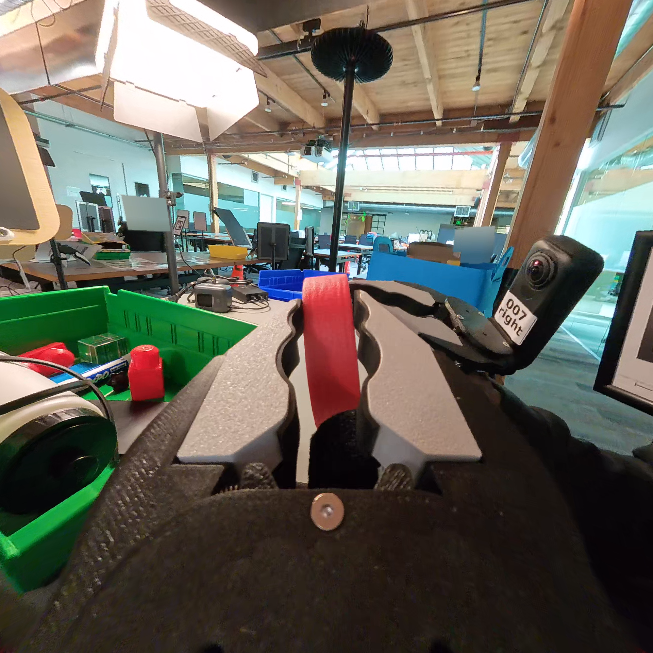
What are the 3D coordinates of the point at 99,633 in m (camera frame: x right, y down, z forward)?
(-0.032, 0.043, 0.038)

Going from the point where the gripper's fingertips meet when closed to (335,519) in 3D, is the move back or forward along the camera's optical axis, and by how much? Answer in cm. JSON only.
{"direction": "back", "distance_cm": 10.1}

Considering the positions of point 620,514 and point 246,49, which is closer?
point 620,514

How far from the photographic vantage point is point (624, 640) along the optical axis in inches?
1.55

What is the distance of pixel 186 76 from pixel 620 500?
35.87 inches

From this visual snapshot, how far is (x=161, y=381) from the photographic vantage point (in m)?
0.314

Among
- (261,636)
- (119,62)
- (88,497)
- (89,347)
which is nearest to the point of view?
(261,636)

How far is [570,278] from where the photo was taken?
0.181 m

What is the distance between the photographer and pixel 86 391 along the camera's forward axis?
0.317 metres

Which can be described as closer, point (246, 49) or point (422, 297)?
point (422, 297)

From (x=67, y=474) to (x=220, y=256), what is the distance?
262.8 centimetres

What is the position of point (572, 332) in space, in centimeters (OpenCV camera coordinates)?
(339.6, 8.7, 377.6)

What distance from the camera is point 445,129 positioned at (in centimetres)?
484.7

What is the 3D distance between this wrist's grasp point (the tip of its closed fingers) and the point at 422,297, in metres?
0.118

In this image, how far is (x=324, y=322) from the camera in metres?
0.134

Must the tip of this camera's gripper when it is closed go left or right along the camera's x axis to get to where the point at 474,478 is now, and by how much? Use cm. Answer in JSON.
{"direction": "right", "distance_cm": 3.1}

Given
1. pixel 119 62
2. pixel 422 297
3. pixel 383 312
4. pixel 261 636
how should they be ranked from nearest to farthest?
pixel 261 636, pixel 383 312, pixel 422 297, pixel 119 62

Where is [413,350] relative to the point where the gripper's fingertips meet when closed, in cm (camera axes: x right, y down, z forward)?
(2.9, 2.5, -5.8)

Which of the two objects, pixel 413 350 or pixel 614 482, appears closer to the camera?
pixel 413 350

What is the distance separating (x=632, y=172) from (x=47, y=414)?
5238 millimetres

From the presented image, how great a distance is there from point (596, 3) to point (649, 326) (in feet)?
5.057

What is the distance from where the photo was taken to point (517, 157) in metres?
4.907

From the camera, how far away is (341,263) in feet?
15.592

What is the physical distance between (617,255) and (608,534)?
175.40 inches

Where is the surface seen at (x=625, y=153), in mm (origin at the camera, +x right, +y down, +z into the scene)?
(3790, -2187, 3472)

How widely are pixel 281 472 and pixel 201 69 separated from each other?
698 millimetres

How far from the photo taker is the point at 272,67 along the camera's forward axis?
4176 mm
